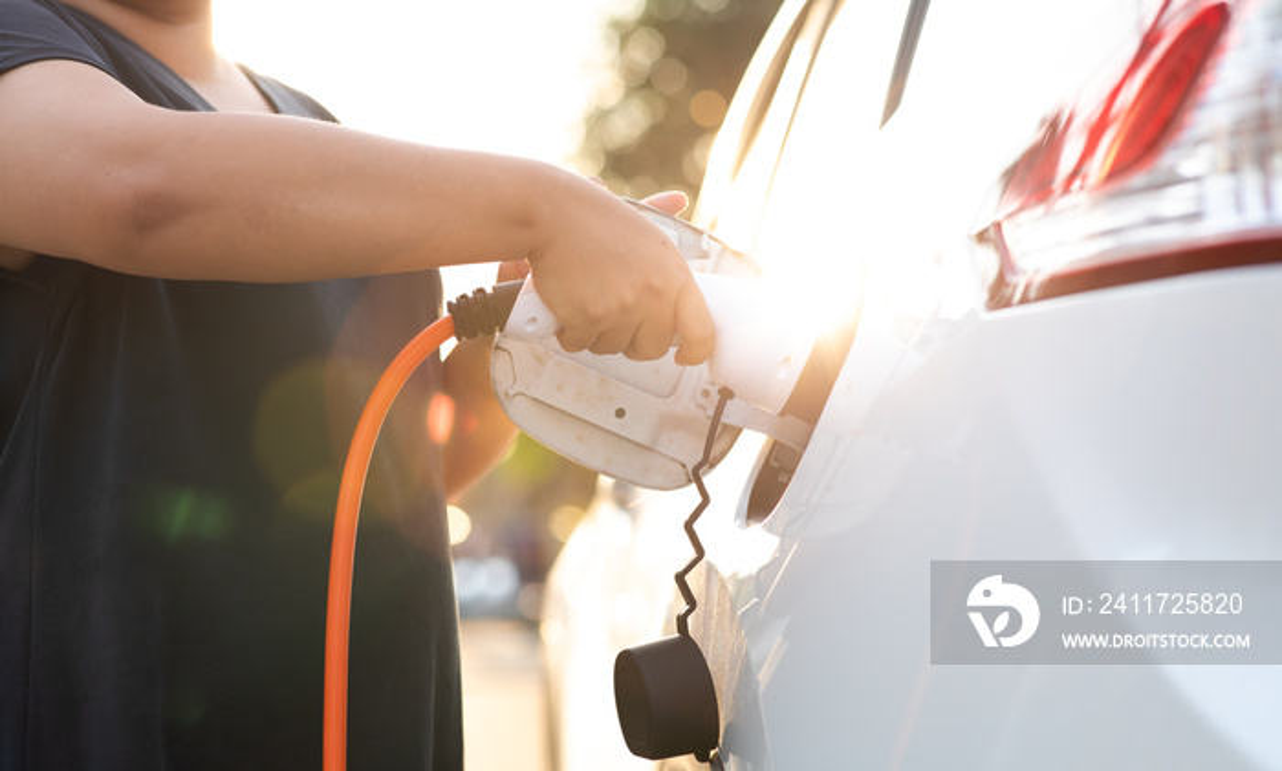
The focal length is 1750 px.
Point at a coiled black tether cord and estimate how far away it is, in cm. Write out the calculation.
Position in the image: (698, 513)
Edges: (680, 634), (720, 389)
Size in the image = √((720 − 680)² + (634 − 389)²) = 248 px
Real size ≈ 14.3 cm
Depth = focal length × real size ÷ size in the image = 1750 × 14.3 ÷ 248 = 100.9 cm
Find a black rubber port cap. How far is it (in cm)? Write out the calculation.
Position in the image: (665, 700)
Edges: (649, 643), (682, 753)
Size in the image = √((682 − 649)² + (753 − 643)²) = 115 px
Real size ≈ 6.3 cm
Depth = focal length × real size ÷ size in the image = 1750 × 6.3 ÷ 115 = 95.9 cm
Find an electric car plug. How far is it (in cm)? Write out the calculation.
Position in the image: (737, 347)
Edges: (513, 306), (810, 350)
Size in the image = √((810 − 513)² + (350 − 306)²) = 300 px
Real size ≈ 16.7 cm
Depth = focal length × real size ÷ size in the image = 1750 × 16.7 ÷ 300 = 97.4 cm
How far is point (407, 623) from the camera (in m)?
1.174
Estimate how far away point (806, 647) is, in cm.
87.3
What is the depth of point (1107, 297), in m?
0.779
